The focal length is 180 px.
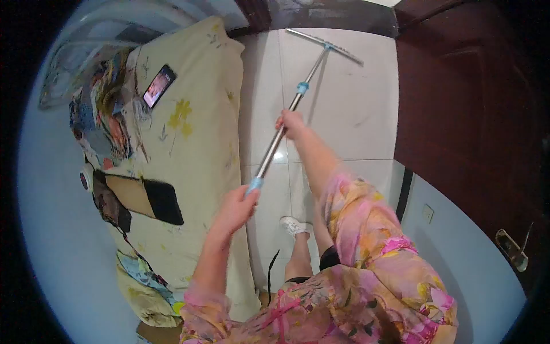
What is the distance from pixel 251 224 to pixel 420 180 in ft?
3.81

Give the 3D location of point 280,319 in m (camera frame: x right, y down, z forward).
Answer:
(-0.008, 0.200, 0.186)

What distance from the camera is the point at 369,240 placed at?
18.0 centimetres

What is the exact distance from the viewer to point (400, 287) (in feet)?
0.32

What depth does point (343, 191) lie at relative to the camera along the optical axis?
0.809 ft

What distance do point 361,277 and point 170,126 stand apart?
64.4 cm

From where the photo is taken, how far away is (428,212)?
0.73 meters

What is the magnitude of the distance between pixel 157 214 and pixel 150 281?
77.0 cm

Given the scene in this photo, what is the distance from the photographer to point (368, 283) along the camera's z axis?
130 mm

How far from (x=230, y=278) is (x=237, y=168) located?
1.976 ft

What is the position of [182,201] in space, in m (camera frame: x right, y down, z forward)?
(-0.412, 0.095, 0.604)

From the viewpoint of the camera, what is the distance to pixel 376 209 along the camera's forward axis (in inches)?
8.43

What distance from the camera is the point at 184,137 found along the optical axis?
1.696 ft

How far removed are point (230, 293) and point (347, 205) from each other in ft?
3.11

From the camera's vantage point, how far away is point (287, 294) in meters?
0.23

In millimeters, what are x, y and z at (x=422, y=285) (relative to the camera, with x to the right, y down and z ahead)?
(112, 89, 89)

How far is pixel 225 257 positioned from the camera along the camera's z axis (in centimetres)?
29.2
